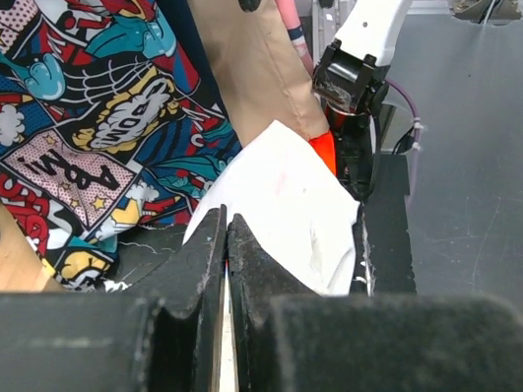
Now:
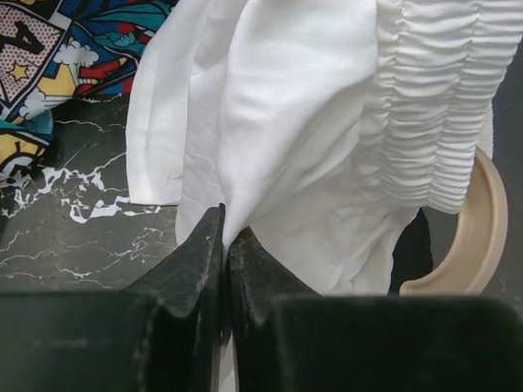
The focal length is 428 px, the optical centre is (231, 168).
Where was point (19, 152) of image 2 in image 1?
[90, 266]
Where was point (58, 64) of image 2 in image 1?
[128, 199]
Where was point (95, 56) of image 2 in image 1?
[156, 194]
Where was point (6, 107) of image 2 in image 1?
[86, 230]
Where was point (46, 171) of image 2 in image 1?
[107, 283]
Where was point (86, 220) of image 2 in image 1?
hidden
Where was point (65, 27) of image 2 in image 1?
[137, 171]
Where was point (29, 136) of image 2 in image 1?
[99, 254]
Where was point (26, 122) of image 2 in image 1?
[98, 242]
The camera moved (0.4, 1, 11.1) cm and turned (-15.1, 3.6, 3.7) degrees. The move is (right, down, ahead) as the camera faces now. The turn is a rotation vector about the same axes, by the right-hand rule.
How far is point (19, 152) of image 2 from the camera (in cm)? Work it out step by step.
Same point in image 1: (90, 266)
Lens distortion: small
Corrected for the turn = (90, 266) rotated by (15.1, -3.6, -3.7) degrees = (67, 162)
Shift in x = 67 - 19 = 48 px
Pixels from centre = 67 - 231 = -164 px
Depth = (focal length · move right - pixels from centre · move ahead) / shift = (428 · 0.4 - (-164) · 11.1) / 48 = (171.2 - (-1820.4)) / 48 = 1991.6 / 48 = 41.5 cm
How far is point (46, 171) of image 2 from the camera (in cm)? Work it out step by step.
Same point in image 1: (107, 283)
Lens distortion: small
Corrected for the turn = (107, 283) rotated by (15.1, -3.6, -3.7) degrees = (86, 177)
Shift in x = 86 - 46 = 40 px
Pixels from centre = 86 - 231 = -145 px
Depth = (focal length · move right - pixels from centre · move ahead) / shift = (428 · 0.4 - (-145) · 11.1) / 40 = (171.2 - (-1609.5)) / 40 = 1780.7 / 40 = 44.5 cm
